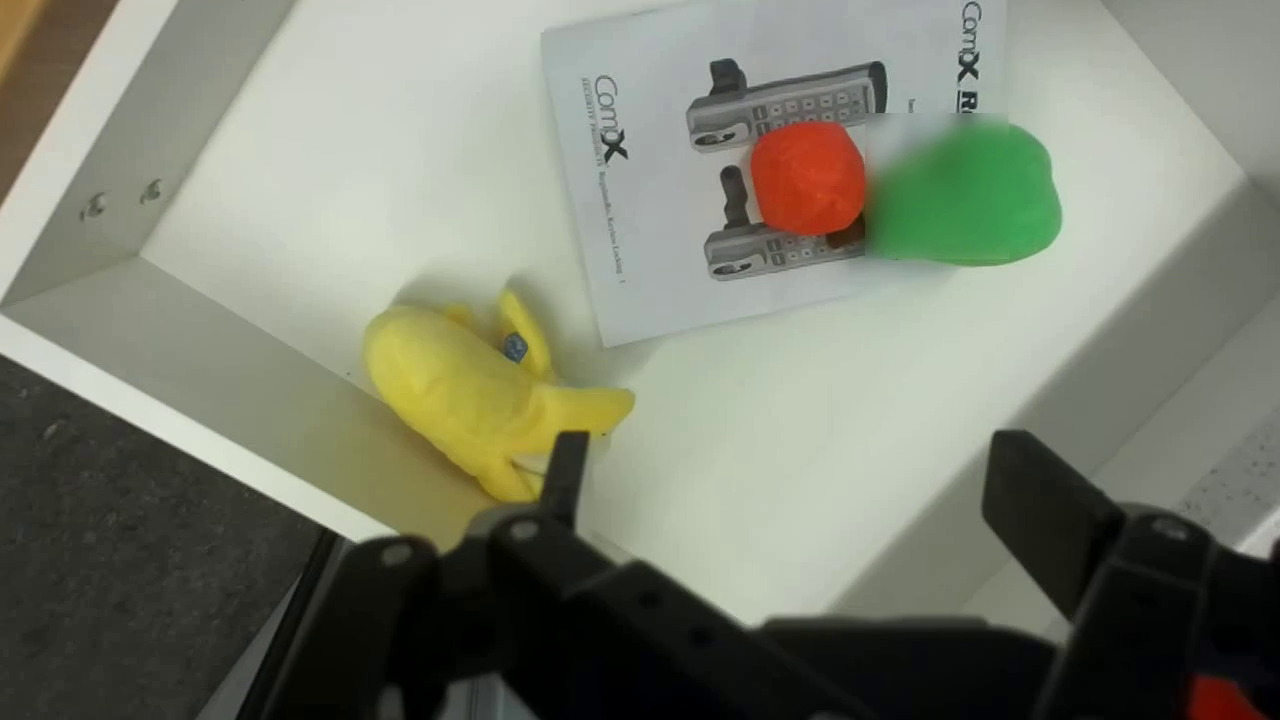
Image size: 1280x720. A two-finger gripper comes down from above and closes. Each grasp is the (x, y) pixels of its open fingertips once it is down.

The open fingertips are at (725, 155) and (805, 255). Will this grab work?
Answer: No

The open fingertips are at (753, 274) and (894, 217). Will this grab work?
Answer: No

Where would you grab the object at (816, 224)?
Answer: [[782, 253], [826, 94]]

